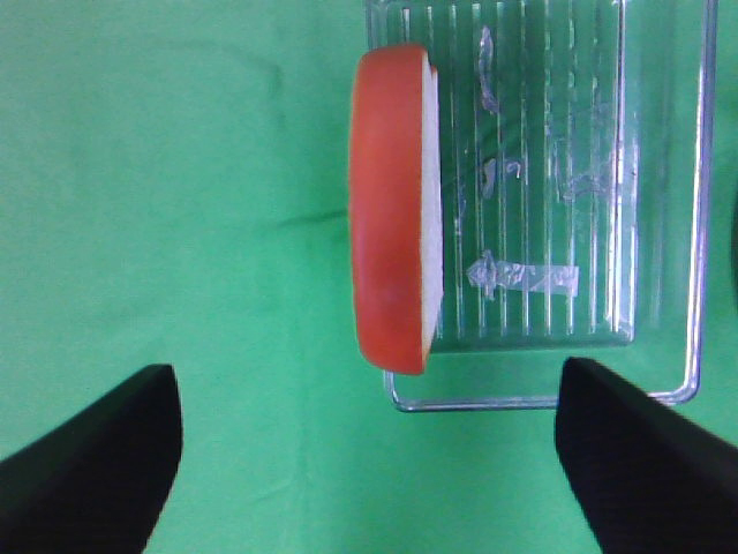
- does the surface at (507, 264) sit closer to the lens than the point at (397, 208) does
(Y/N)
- N
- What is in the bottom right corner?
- A dark gripper finger
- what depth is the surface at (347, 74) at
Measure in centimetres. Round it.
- 27 cm
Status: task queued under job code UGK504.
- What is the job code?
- The job code is UGK504.
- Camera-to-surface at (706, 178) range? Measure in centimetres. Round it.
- 28 cm
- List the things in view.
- A red and white object, a clear ridged plastic tray, a green surface and dark gripper fingers.
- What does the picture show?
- A red and white object lies across the edge of a clear ridged plastic tray on a green surface, with dark gripper fingers at the bottom corners.
